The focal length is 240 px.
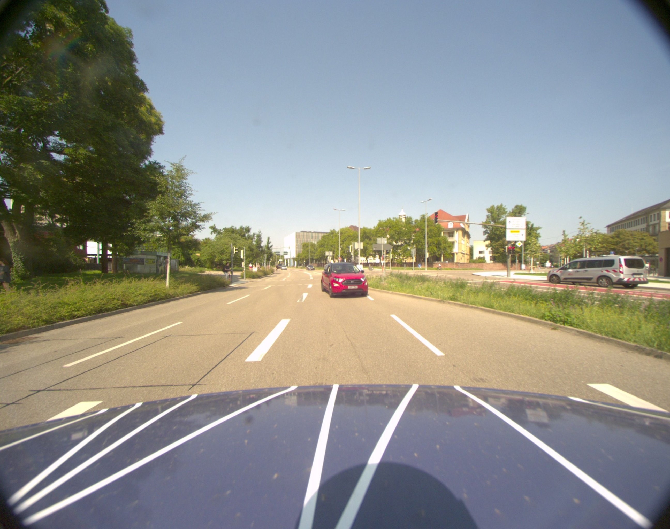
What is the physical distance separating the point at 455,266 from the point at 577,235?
56.8 m

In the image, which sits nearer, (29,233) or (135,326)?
(135,326)

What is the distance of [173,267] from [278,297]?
2522 centimetres

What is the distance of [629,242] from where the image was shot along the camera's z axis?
7383 centimetres

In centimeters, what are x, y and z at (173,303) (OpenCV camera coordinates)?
(-759, 168, 1098)

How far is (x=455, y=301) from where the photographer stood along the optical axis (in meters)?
8.24

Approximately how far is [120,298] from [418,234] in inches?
3093

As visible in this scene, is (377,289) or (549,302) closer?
(549,302)

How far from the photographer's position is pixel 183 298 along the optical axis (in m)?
11.7

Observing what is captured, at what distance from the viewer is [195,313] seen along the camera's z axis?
8674mm

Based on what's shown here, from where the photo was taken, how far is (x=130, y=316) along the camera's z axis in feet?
27.4

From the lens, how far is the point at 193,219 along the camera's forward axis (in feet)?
41.0

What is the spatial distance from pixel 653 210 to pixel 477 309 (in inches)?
4837

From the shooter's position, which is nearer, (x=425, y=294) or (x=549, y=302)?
(x=549, y=302)

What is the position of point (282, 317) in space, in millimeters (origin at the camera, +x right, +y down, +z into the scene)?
(-1700, 1613, 7477)

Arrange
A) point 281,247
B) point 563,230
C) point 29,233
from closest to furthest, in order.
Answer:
1. point 29,233
2. point 563,230
3. point 281,247

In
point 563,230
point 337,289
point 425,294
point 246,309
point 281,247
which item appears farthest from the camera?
point 281,247

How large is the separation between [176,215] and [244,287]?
753cm

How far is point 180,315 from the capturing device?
8245 mm

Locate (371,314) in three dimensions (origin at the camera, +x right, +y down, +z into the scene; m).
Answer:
(1.18, 1.58, 7.82)

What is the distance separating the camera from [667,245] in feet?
75.0

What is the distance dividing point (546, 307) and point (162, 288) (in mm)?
14705

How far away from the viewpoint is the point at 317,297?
38.1 ft
